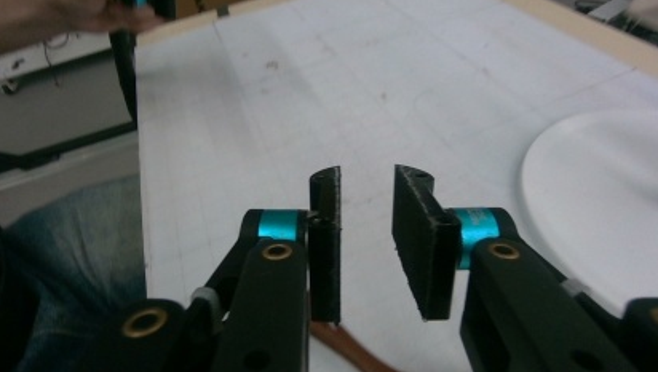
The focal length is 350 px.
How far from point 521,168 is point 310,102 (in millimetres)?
217

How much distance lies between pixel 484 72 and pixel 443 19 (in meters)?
0.132

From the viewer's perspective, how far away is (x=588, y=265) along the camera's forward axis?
21.8 centimetres

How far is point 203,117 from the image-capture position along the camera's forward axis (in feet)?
1.262

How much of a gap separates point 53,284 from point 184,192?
16.2 cm

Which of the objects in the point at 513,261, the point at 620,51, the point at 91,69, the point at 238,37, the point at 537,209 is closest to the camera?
the point at 513,261

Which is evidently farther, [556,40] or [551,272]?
[556,40]

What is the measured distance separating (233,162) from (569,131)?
0.986 feet

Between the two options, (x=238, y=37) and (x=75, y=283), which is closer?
(x=75, y=283)

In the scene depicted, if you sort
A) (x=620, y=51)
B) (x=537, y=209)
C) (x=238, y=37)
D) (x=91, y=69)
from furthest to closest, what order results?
(x=91, y=69), (x=238, y=37), (x=620, y=51), (x=537, y=209)

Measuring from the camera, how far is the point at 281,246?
7.0 centimetres

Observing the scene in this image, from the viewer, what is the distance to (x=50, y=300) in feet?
1.015

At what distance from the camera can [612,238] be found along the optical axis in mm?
228

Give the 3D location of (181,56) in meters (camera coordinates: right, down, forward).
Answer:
(-0.206, -0.181, 0.483)

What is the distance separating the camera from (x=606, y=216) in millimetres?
239

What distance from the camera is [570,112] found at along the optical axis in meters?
0.324

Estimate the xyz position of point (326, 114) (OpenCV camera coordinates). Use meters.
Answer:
(-0.002, -0.075, 0.364)

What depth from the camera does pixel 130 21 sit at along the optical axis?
1.058 feet

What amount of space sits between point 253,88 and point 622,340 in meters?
0.406

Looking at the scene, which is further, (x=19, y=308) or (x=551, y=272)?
(x=19, y=308)

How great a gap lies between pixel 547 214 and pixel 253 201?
0.746 ft

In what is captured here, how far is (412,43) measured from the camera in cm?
43.4

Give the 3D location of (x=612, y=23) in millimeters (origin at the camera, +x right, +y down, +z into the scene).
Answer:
(1138, -655, 1366)
